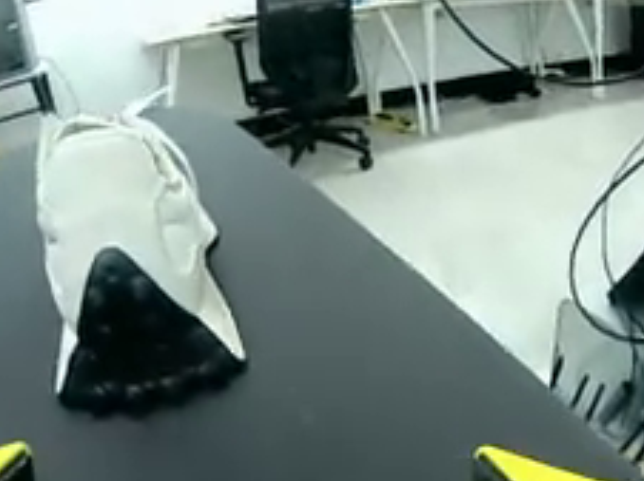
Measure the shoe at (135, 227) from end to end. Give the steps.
Actual size ≈ 12.8 cm
Edges: (124, 115), (153, 404)
Apparent size = √((153 - 124)² + (404 - 115)²) = 290 px
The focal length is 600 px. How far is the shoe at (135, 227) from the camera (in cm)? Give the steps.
Distance from the camera = focal length × actual size / apparent size = 600 × 12.8 / 290 = 26.5 cm
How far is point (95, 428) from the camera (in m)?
0.255
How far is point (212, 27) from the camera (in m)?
2.809
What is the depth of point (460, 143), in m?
2.967
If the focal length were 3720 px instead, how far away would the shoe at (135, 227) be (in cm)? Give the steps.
Distance from the camera = focal length × actual size / apparent size = 3720 × 12.8 / 290 = 164.2 cm
